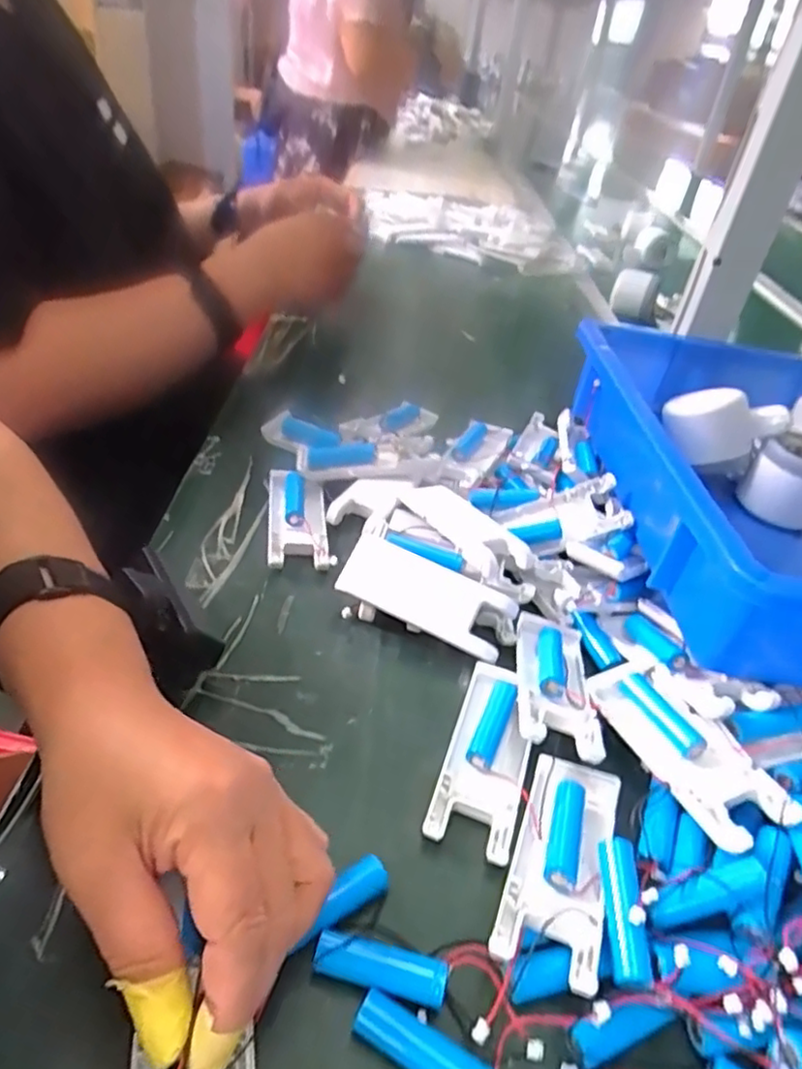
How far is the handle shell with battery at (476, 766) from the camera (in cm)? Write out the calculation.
Endpoints: (495, 666), (437, 842)
True span ≈ 9.3 cm
Span in the image = √((495 - 437)² + (842 - 666)²) = 185 px
Focal length ≈ 650 px
Distance = focal length · true span / span in the image = 650 · 9.3 / 185 = 32.7 cm
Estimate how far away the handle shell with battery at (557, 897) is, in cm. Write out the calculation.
Endpoints: (561, 760), (506, 964)
True span ≈ 9.1 cm
Span in the image = √((561 - 506)² + (964 - 760)²) = 211 px
Distance = focal length · true span / span in the image = 650 · 9.1 / 211 = 28.0 cm
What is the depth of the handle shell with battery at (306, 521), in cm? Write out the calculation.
Endpoints: (280, 470), (280, 569)
True span ≈ 6.9 cm
Span in the image = 569 - 470 = 99 px
Distance = focal length · true span / span in the image = 650 · 6.9 / 99 = 45.3 cm
